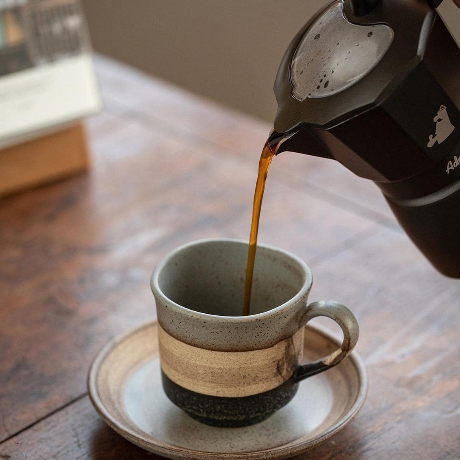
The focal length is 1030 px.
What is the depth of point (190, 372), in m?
0.511
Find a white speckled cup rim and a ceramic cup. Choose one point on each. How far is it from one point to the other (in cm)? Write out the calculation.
White speckled cup rim: pixel (223, 317), depth ≈ 49.0 cm
Ceramic cup: pixel (233, 342), depth ≈ 49.5 cm
Difference across the image ≈ 1.3 cm
Depth difference = 49.5 − 49.0 = 0.5 cm
Distance = √(difference across the image² + depth difference²) = √(1.3² + 0.5²) = 1.4 cm
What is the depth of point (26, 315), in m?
0.647
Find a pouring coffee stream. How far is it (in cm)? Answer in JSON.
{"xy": [257, 208], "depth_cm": 52.3}
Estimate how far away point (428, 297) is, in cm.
65.7
